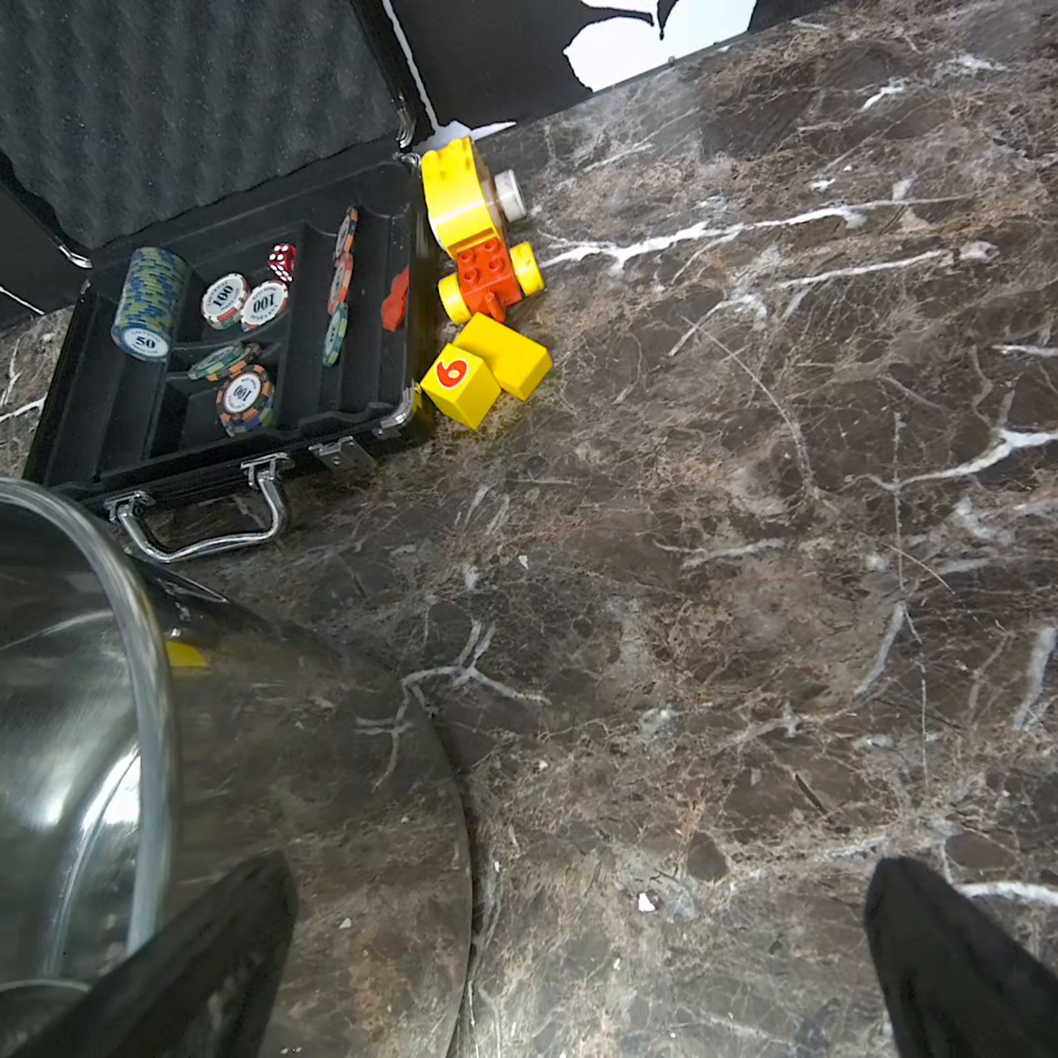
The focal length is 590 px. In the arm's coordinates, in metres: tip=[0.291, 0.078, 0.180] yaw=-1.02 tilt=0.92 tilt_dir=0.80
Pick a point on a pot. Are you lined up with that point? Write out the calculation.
Pot: pixel (151, 642)
Where the gripper would land if it went straight down: (698, 848)
Error right in the image ≈ -0.108 m
Error up in the image ≈ 0.044 m
Image right, in the arm's axes = (cos(yaw), sin(yaw)) = (cos(-1.02), sin(-1.02)) = (0.523, -0.852)
Image up, in the arm's axes = (-sin(yaw), cos(yaw)) = (0.852, 0.523)
Move = error right * image right + error up * image up = -0.108 * (0.523, -0.852) + 0.044 * (0.852, 0.523) = (-0.019, 0.115) m
Target = tip + move = (0.291, 0.078) + (-0.019, 0.115) = (0.272, 0.193) m
Length of the move = sqrt((-0.019)^2 + 0.115^2) = 0.117 m
Lined up (within 0.02 m)? 0.117 >= 0.02, so no
